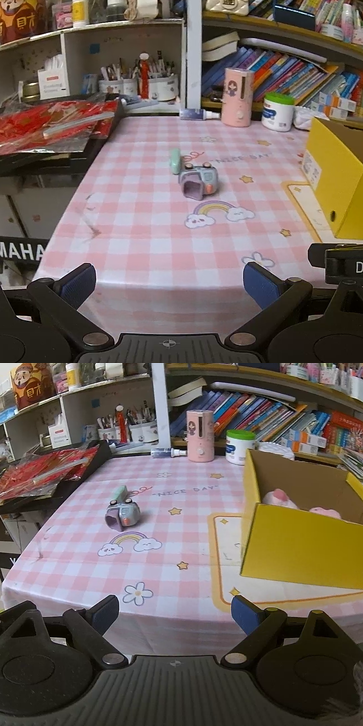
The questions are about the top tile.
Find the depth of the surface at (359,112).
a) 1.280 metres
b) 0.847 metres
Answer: b
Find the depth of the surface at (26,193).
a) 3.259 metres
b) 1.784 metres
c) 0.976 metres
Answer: c
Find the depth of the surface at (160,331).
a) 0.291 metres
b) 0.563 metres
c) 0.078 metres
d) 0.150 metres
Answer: a
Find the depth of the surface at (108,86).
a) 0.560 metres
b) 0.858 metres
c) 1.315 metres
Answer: b
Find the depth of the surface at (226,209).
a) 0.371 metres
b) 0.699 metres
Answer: a
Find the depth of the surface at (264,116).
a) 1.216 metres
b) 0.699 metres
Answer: b
